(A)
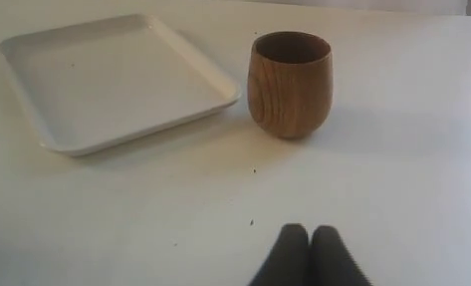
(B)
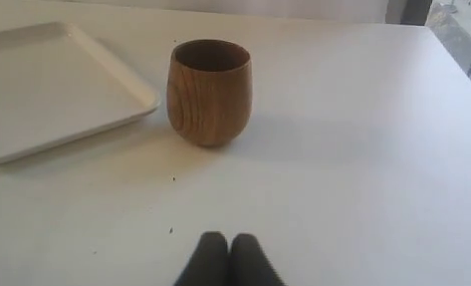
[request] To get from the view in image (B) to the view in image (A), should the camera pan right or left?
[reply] Left
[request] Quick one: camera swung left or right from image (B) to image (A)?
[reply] Left
